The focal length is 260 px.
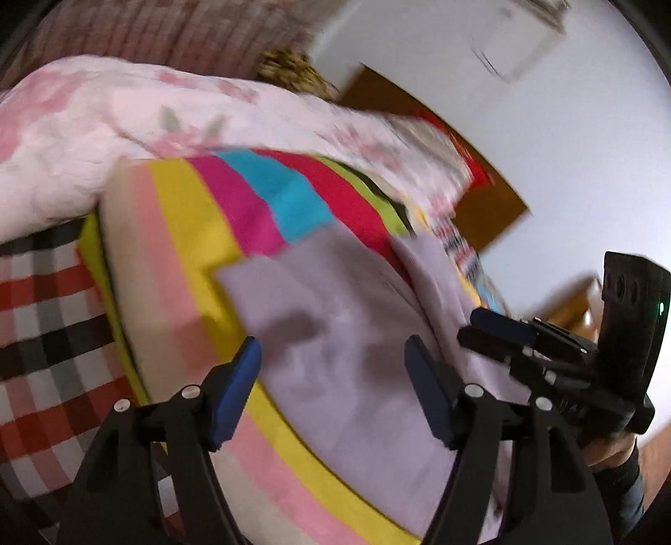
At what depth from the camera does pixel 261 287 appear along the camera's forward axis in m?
0.163

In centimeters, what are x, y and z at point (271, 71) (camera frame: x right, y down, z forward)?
(-41.4, -136.6, 129.2)

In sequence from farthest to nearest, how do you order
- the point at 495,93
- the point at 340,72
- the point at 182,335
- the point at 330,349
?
the point at 340,72
the point at 495,93
the point at 330,349
the point at 182,335

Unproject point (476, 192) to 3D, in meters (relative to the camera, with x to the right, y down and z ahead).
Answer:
(0.865, -0.505, 1.338)

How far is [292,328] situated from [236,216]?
98 millimetres

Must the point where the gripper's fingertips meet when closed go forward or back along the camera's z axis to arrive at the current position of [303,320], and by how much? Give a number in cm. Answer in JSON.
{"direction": "forward", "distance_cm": 3.3}

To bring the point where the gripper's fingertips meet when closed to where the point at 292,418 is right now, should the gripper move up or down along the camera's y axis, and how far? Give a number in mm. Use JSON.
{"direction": "down", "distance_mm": 46}

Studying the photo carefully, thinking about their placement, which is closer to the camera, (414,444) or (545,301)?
(414,444)

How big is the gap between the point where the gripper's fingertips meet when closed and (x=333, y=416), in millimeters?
49

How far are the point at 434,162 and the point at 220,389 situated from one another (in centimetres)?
124.9

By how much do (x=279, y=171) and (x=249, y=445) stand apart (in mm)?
239

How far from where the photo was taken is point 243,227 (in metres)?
0.184

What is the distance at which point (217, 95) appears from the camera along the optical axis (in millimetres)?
380

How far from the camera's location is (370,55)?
1386 millimetres

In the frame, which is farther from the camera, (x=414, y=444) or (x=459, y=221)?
(x=459, y=221)

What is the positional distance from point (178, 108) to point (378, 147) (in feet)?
3.176

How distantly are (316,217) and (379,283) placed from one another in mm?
80

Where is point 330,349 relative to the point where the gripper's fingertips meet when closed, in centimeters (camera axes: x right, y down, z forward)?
(-0.2, 1.2, 2.9)

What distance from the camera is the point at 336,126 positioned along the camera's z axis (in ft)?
3.497

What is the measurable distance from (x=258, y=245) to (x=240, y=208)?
0.127 feet

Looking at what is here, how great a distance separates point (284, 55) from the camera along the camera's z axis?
1290 mm

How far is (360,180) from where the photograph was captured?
32.0cm

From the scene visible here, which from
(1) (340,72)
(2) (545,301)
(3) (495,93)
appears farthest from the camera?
(1) (340,72)

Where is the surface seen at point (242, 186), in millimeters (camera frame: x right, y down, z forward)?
(-81, -80, 211)

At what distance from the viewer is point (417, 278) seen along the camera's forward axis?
23.8 centimetres

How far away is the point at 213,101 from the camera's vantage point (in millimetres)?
366

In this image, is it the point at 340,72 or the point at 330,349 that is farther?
the point at 340,72
